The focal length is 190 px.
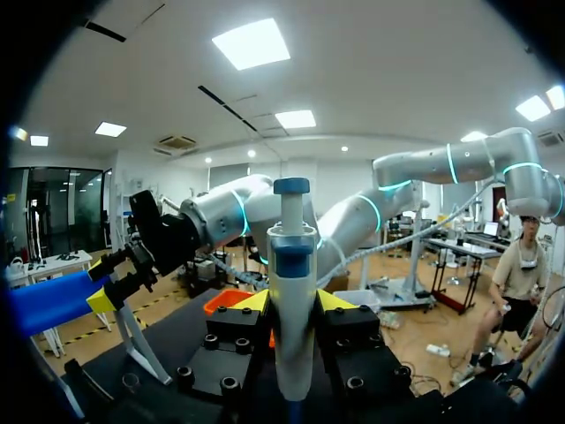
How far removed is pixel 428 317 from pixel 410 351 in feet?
2.07

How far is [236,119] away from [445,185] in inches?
231.60

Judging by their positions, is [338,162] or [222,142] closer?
[222,142]

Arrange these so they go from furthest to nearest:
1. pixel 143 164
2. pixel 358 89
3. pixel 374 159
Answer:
1. pixel 374 159
2. pixel 143 164
3. pixel 358 89

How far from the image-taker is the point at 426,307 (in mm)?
1589

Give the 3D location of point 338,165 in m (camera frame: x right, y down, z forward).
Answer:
(1.329, -1.558, 5.028)

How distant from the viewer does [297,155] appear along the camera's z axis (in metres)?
4.88

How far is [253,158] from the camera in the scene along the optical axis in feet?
16.73

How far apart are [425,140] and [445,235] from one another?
2121mm

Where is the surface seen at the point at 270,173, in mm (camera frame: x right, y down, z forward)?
(-629, -1421, 5506)

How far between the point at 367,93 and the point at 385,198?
2.31m

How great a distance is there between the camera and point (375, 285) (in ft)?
7.05

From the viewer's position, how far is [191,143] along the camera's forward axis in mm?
3587

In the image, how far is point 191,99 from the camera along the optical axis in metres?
1.88

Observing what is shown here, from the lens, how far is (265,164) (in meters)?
5.53

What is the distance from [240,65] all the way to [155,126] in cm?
215.6

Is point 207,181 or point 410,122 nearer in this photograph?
point 410,122

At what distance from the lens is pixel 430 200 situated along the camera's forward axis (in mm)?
4478

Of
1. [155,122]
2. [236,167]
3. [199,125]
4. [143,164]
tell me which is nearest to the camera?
[155,122]

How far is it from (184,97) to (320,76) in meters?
1.78

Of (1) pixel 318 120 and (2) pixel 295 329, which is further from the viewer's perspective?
(1) pixel 318 120

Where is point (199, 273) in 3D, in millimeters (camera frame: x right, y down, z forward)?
(-1335, 761, 2405)

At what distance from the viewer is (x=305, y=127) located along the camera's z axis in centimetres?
324.1
